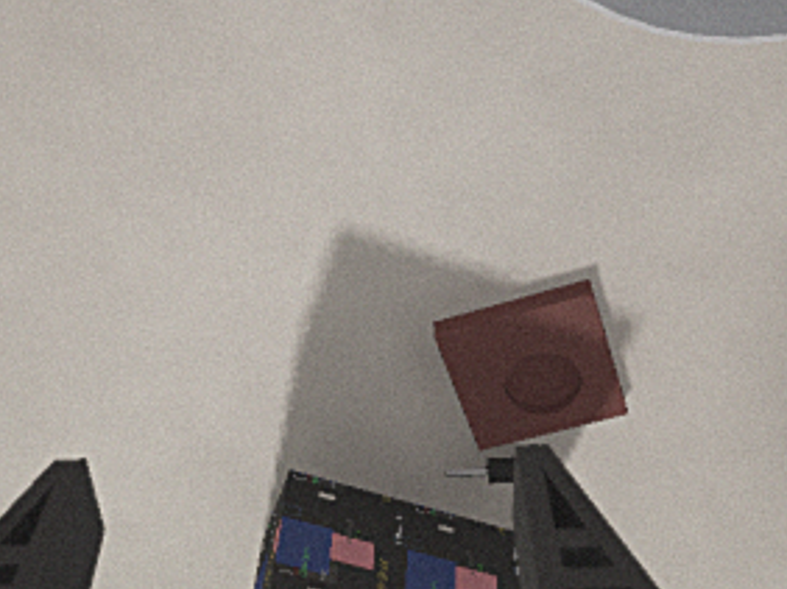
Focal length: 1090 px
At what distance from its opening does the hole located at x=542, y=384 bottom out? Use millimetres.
6
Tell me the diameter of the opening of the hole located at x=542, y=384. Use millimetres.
31
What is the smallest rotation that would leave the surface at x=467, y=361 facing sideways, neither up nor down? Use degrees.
90
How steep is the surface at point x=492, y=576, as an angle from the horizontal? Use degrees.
90
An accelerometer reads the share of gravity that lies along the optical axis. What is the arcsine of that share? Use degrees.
58
